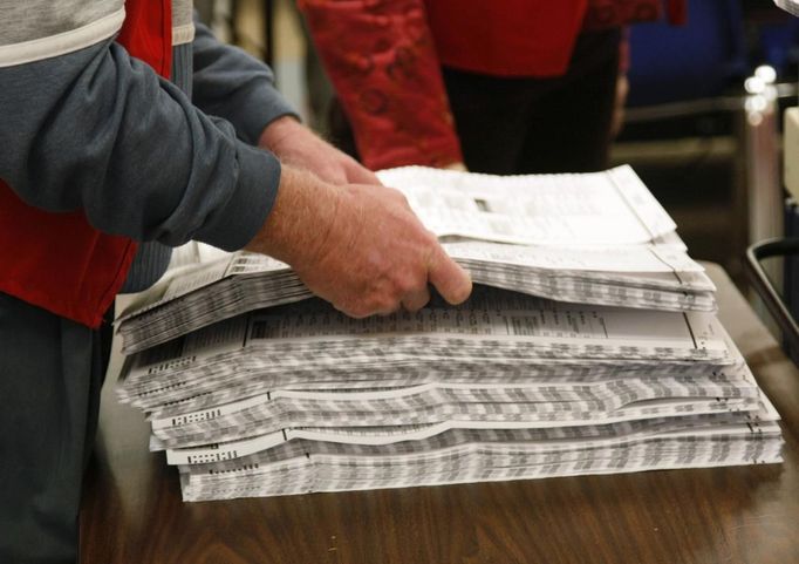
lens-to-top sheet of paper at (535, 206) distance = 128 centimetres.
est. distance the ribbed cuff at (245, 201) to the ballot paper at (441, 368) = 18 centimetres.
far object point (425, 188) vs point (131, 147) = Point (425, 188).
